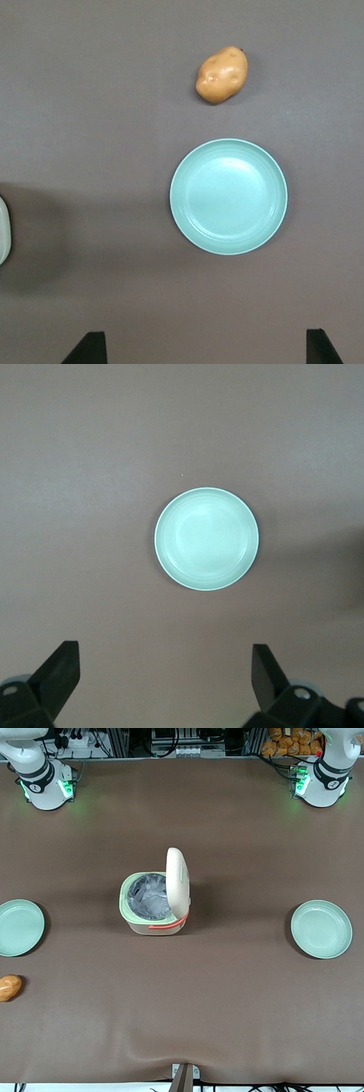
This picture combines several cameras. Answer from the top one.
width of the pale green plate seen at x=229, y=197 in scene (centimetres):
19.9
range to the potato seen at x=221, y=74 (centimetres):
50.6
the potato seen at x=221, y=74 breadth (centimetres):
9.2
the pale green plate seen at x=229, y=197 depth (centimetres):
58.3
